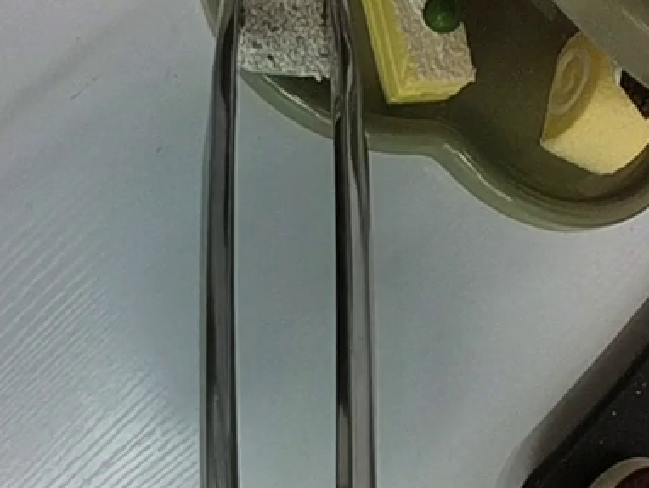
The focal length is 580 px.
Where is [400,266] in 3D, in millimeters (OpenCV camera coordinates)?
(31, 9, 238)

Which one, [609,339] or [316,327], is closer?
[316,327]

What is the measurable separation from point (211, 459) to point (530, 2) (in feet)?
0.841

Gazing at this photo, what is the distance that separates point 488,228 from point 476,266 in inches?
0.68

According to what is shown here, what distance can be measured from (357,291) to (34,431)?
0.600 feet

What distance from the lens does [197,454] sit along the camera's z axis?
8.63 inches

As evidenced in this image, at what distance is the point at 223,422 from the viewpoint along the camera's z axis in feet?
0.264

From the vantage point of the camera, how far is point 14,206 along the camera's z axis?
0.692ft

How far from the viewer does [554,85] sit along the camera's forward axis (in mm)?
250

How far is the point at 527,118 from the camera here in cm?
24.8

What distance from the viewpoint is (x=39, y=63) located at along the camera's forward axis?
215 mm

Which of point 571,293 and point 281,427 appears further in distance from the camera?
point 571,293

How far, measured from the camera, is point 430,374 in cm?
23.9

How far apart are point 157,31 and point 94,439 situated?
168 millimetres

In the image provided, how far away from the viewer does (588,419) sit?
227 mm

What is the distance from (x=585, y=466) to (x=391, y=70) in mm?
203

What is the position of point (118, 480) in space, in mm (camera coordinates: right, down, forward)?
(-84, 95, 213)

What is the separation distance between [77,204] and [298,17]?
13.5 centimetres

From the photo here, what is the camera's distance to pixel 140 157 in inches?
8.72

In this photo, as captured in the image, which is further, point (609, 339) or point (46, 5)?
point (609, 339)

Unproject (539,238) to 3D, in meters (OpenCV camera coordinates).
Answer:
(0.097, -0.003, 0.252)
